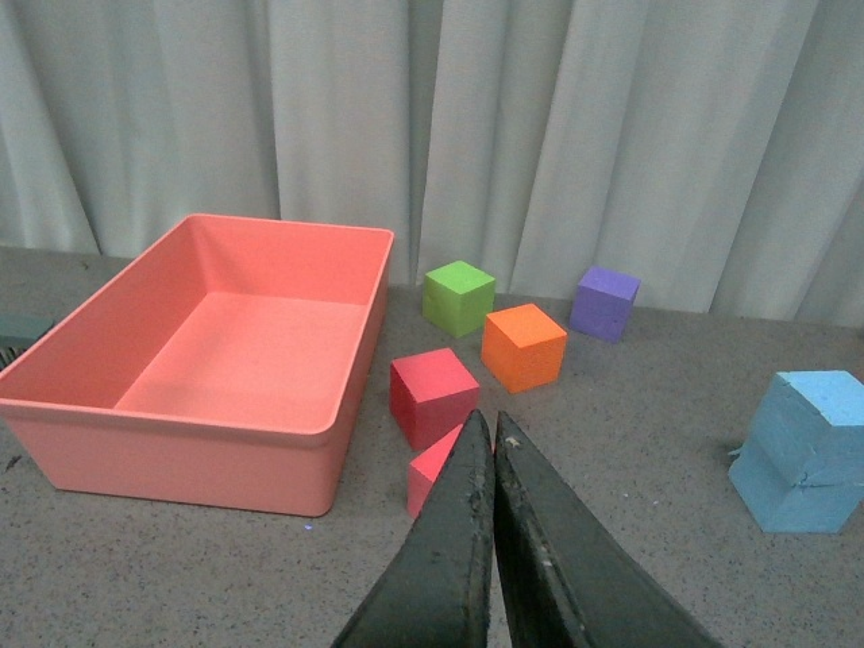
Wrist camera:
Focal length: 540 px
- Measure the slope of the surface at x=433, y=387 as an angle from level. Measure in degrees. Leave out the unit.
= 2
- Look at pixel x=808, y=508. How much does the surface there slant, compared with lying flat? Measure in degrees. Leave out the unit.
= 90
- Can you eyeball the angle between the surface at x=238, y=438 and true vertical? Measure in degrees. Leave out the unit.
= 9
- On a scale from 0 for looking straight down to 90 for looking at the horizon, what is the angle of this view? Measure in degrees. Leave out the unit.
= 57
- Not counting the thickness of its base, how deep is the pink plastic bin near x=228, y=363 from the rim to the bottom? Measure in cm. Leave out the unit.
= 10.1
